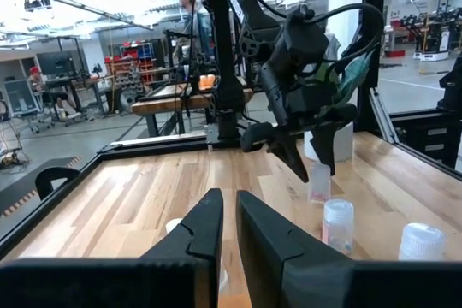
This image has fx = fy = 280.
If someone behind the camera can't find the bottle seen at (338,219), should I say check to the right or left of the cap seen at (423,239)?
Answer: left
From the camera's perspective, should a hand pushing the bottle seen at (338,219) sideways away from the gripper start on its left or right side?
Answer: left
